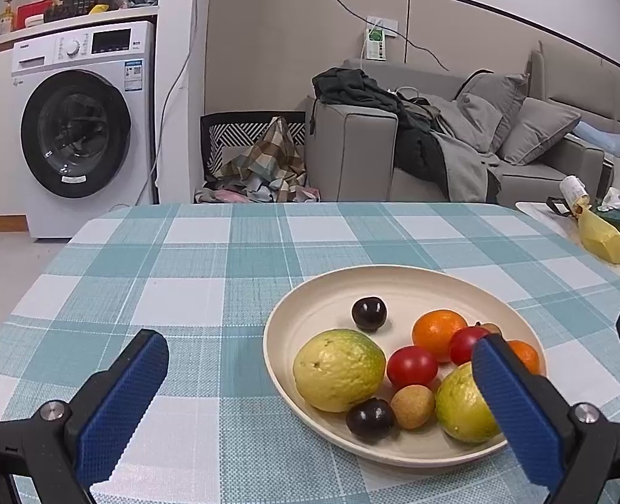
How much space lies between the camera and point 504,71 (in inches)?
71.30

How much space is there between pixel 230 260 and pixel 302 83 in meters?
1.581

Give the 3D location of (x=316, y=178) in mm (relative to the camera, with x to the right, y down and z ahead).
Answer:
(28, -304, 1499)

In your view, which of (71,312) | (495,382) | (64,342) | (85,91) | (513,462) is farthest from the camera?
(85,91)

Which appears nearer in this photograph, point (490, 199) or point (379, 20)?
point (490, 199)

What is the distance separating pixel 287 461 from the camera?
17.4 cm

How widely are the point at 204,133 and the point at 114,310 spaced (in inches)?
61.22

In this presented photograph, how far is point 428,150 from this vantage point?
3.844ft

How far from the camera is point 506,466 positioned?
0.531 feet

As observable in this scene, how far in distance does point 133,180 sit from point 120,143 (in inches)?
6.20

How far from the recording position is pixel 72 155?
1.196 meters

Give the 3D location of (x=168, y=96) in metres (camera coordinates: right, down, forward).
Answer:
(-0.508, -0.544, 1.148)

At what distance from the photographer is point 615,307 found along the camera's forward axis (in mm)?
302

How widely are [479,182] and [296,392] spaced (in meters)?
1.203

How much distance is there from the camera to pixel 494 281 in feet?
1.166

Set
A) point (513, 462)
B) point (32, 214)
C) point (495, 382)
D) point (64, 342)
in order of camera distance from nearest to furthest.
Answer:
1. point (495, 382)
2. point (513, 462)
3. point (64, 342)
4. point (32, 214)

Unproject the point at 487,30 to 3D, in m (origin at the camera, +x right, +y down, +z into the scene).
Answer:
(1.055, -1.299, 1.685)

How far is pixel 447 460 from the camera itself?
0.144 metres

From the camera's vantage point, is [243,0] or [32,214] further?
[243,0]

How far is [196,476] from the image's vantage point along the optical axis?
0.158m

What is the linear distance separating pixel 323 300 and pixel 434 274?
0.102m

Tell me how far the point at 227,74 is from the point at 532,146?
1519mm

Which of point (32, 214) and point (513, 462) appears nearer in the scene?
point (513, 462)
